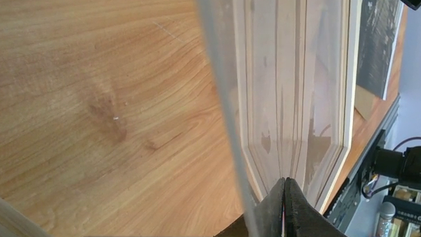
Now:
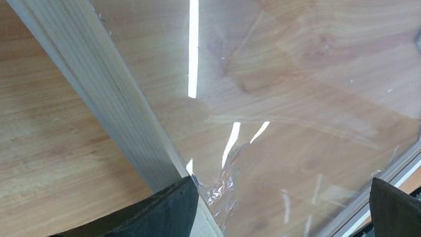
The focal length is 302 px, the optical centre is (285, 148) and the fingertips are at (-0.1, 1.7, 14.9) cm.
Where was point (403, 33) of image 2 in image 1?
[304, 45]
